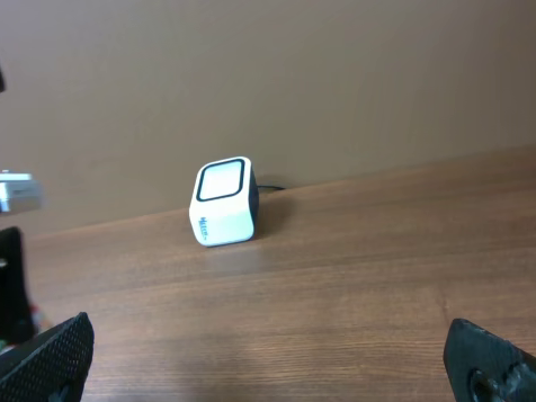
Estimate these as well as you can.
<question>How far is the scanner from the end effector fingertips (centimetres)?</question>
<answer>Roughly 42 cm.</answer>
